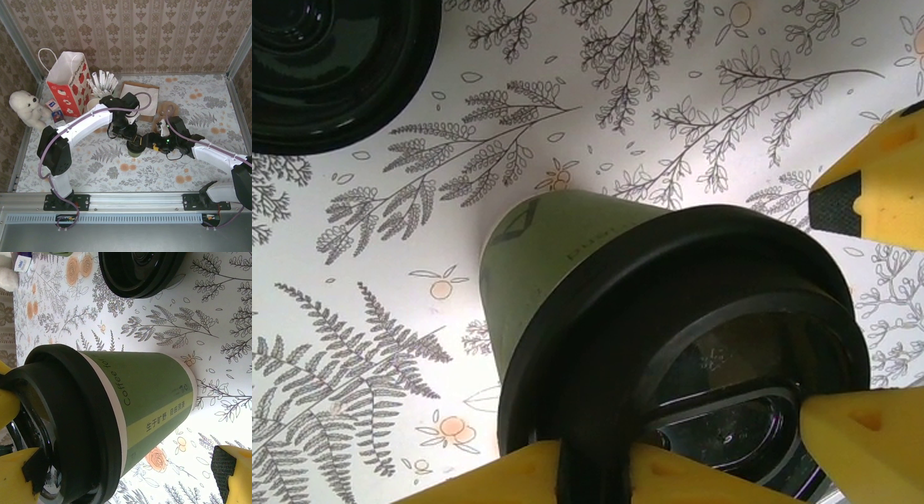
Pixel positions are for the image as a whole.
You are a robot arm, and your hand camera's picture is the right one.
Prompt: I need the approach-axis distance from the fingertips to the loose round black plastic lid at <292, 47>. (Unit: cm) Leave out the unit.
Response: 9.1

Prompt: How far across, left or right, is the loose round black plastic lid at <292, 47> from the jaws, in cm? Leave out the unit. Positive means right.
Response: -8.9

